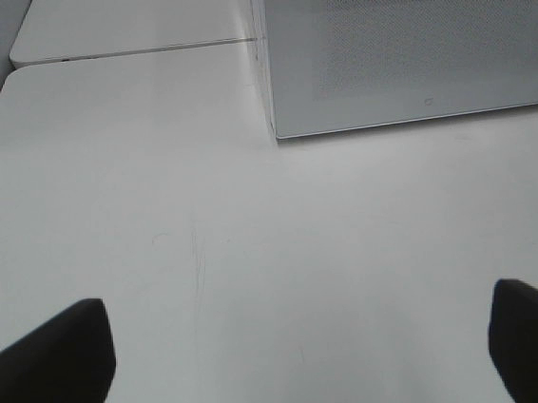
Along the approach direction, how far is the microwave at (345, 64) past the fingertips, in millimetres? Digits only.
379
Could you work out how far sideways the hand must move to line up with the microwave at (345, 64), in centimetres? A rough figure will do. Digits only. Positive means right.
+5
